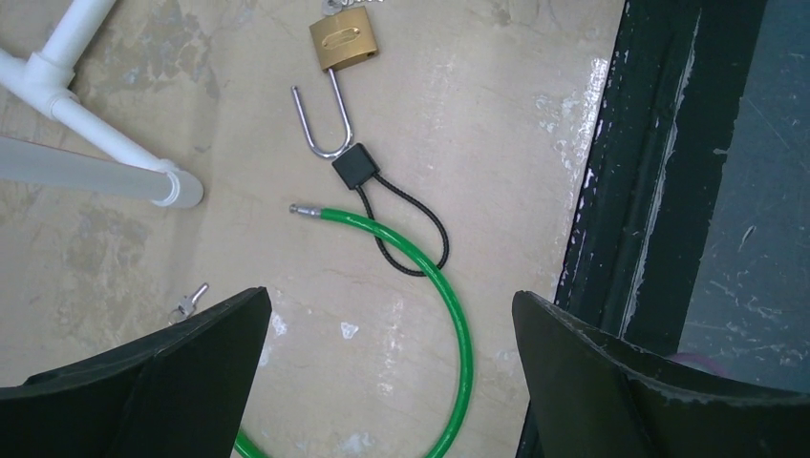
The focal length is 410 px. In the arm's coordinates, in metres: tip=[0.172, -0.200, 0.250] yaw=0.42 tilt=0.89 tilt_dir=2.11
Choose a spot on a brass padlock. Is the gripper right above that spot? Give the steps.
Brass padlock: at (344, 42)
Spot straight below the gripper: (433, 270)
Offset right in the image ≈ -0.083 m
Offset up in the image ≈ 0.210 m
Image right, in the arm's axes = (cos(yaw), sin(yaw)) = (cos(0.42), sin(0.42)) = (0.913, 0.408)
Image up, in the arm's axes = (-sin(yaw), cos(yaw)) = (-0.408, 0.913)
Move = offset right × image right + offset up × image up = -0.083 × (0.913, 0.408) + 0.210 × (-0.408, 0.913) = (-0.161, 0.158) m
Target = tip + move = (0.172, -0.200) + (-0.161, 0.158) = (0.011, -0.042) m
Length of the move = √((-0.161)² + 0.158²) = 0.226 m
Lined up (within 0.02 m)? 0.226 ≥ 0.02, so no
